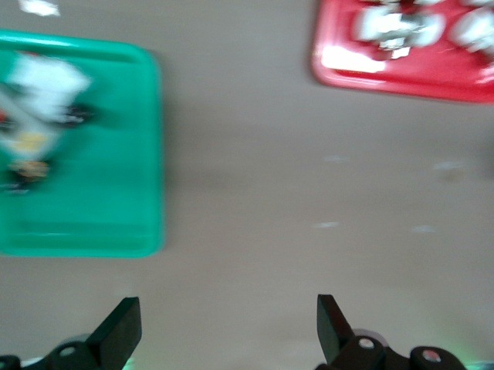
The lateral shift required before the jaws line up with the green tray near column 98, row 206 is 24.2 cm left.
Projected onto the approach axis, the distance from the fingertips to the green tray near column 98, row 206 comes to 33.2 cm.
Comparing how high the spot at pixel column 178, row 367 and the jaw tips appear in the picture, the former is lower.
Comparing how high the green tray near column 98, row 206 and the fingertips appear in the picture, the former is higher.
